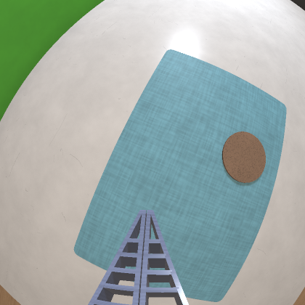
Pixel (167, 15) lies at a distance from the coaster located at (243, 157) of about 16 inches.
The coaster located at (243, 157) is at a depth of 11 inches.
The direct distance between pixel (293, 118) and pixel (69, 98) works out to 20 inches.
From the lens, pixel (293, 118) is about 11 inches away.
